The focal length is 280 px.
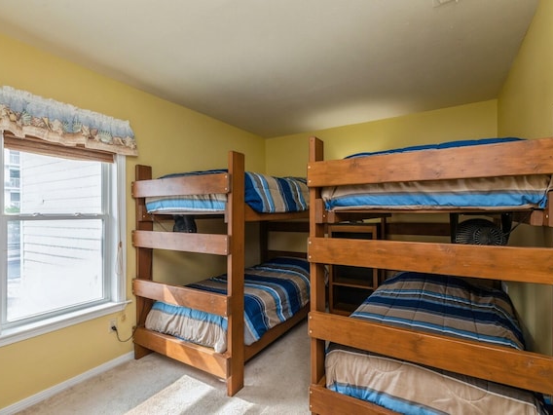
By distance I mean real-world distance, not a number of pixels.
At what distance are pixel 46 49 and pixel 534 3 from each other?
3054mm

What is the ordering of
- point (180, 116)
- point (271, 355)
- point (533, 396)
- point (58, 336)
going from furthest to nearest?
point (180, 116), point (271, 355), point (58, 336), point (533, 396)

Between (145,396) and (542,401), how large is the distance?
7.34ft

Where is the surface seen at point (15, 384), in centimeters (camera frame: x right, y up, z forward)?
(-168, -114, 186)

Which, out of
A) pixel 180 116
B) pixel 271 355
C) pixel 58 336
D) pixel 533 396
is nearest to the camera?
pixel 533 396

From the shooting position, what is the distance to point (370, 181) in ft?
4.45

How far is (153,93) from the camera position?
2.70 metres

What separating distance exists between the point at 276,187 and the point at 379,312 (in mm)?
1259

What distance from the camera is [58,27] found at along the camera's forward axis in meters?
1.76

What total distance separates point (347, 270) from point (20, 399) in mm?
3126

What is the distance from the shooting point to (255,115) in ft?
11.0

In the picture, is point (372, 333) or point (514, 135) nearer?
point (372, 333)

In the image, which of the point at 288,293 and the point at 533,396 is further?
the point at 288,293

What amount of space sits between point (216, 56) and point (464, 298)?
2609 mm

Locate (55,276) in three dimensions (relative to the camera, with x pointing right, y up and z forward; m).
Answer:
(-1.66, -0.52, 2.16)

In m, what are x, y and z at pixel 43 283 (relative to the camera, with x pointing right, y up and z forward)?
(-1.70, -0.56, 2.10)

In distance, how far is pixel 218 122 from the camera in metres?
3.52

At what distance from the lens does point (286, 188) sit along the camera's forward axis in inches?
102

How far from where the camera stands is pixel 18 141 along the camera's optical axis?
6.32 ft

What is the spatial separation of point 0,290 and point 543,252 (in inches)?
114

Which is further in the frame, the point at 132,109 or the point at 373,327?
the point at 132,109

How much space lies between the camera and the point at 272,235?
4.34 m

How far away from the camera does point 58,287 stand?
7.16ft
